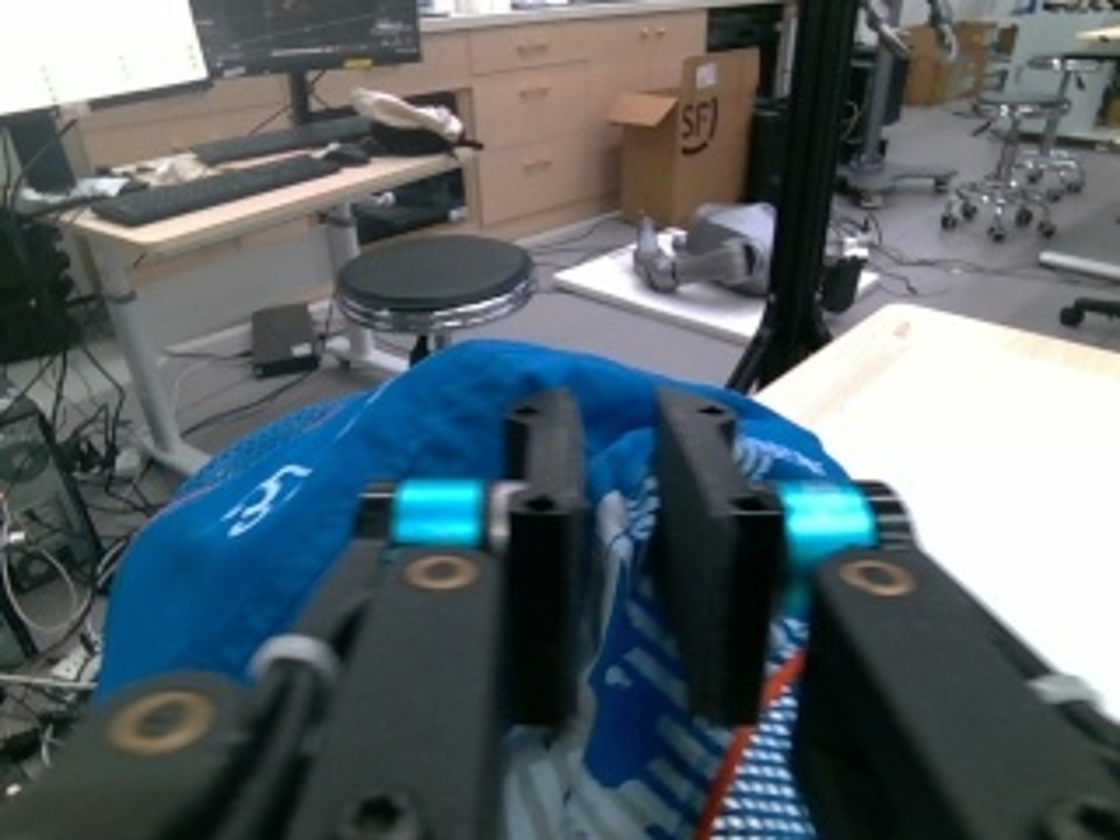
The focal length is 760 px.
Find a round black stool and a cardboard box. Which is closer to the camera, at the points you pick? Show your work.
Round black stool: at (428, 288), depth ≈ 113.0 cm
Cardboard box: at (684, 124), depth ≈ 289.0 cm
Comparison: 113.0 < 289.0
Closer to the camera: round black stool
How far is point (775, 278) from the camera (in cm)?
155.5
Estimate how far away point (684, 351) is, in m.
2.16
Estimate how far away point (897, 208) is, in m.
3.28
